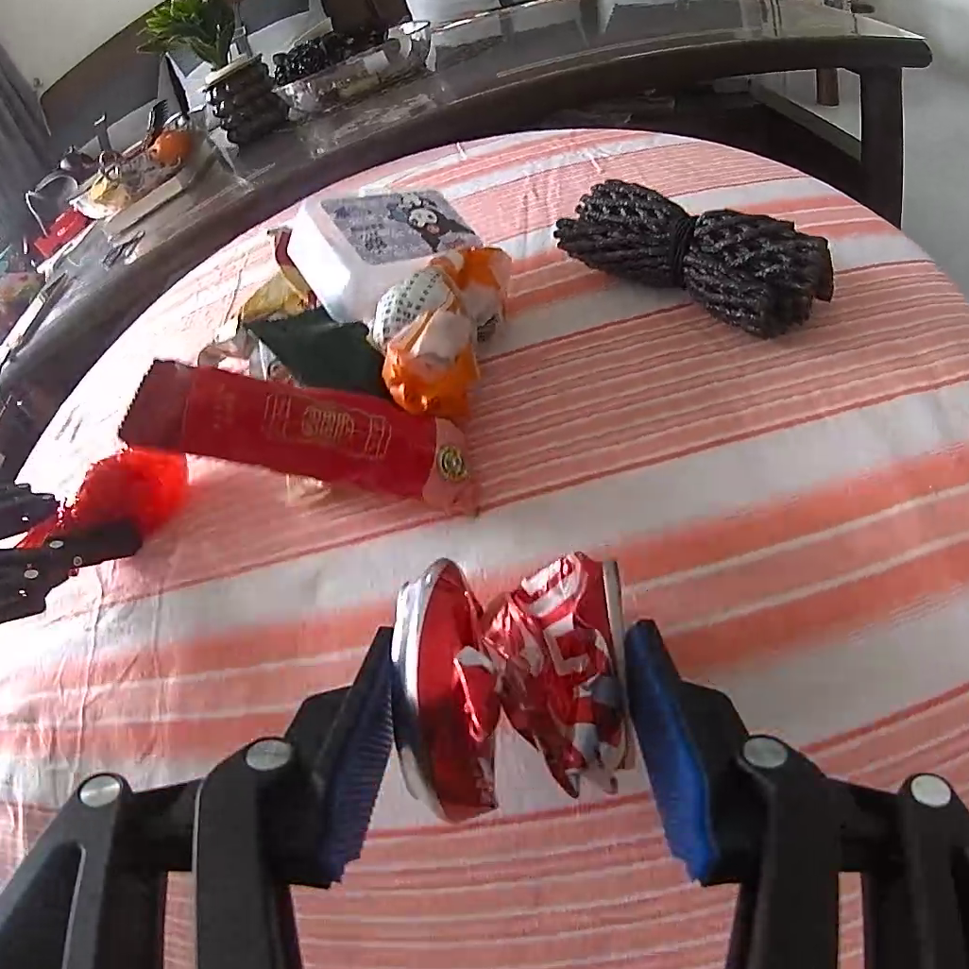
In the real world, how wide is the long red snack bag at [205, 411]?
2.9 centimeters
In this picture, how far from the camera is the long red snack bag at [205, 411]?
16.3 centimeters
